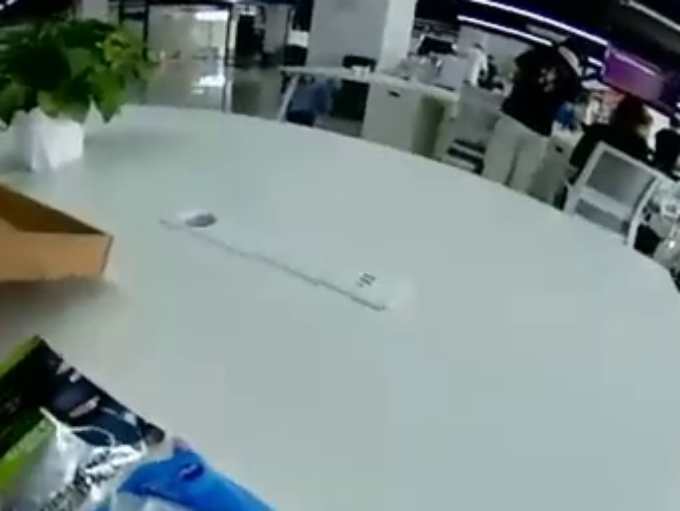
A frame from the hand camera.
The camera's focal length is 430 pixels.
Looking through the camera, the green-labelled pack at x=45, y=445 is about 19 centimetres away.
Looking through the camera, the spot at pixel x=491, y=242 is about 57 centimetres away.
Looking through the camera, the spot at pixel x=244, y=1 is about 551 centimetres away.
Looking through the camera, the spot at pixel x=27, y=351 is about 26 centimetres away.
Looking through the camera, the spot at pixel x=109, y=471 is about 19 centimetres away.
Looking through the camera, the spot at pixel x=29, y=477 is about 17 centimetres away.
